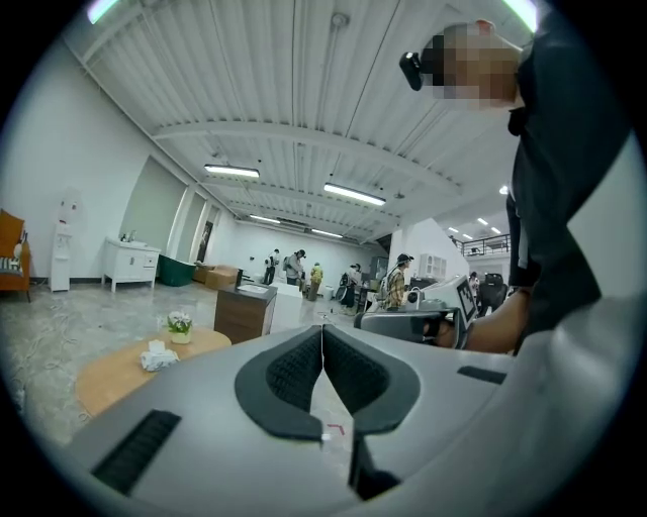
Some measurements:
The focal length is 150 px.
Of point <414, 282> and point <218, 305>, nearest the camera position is point <218, 305>.
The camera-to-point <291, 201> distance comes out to 422 cm.
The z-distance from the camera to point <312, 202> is 374 cm.
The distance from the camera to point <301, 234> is 506 cm.
